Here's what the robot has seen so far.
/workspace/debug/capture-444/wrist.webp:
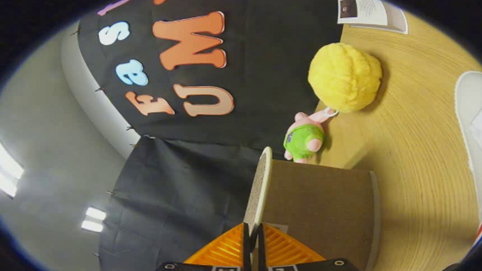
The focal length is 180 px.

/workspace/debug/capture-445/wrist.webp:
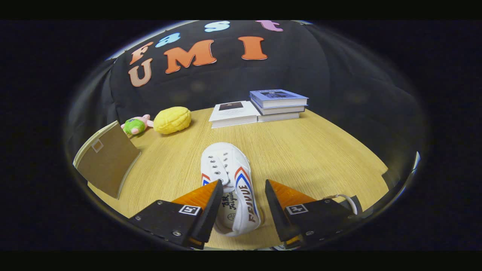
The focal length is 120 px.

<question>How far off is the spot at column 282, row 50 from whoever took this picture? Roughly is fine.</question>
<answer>roughly 55 centimetres</answer>
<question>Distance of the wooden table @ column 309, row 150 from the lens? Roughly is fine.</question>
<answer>roughly 25 centimetres</answer>
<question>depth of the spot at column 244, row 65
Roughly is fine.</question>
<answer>roughly 62 centimetres</answer>
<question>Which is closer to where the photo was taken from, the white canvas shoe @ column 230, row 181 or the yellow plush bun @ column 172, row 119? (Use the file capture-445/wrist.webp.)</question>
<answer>the white canvas shoe</answer>
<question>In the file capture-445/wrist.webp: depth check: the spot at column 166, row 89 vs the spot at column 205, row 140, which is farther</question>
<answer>the spot at column 166, row 89</answer>
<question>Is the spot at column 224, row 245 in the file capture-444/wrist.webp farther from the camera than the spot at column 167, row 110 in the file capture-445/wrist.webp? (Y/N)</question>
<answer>N</answer>
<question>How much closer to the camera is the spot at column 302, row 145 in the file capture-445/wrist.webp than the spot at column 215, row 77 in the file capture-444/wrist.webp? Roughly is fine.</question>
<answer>53 centimetres</answer>
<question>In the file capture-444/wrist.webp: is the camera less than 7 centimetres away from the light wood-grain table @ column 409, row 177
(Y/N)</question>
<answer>N</answer>
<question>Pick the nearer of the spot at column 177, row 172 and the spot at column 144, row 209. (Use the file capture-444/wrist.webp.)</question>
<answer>the spot at column 144, row 209</answer>
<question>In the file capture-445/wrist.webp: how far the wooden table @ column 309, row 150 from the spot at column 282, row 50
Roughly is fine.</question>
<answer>roughly 75 centimetres</answer>
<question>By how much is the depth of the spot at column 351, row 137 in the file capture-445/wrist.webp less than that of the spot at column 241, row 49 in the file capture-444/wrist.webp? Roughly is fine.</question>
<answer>40 centimetres</answer>
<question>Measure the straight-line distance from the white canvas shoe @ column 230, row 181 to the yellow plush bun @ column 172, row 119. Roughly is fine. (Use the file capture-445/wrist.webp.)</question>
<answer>roughly 34 centimetres</answer>
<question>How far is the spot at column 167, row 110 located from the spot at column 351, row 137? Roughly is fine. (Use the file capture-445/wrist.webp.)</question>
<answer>roughly 62 centimetres</answer>
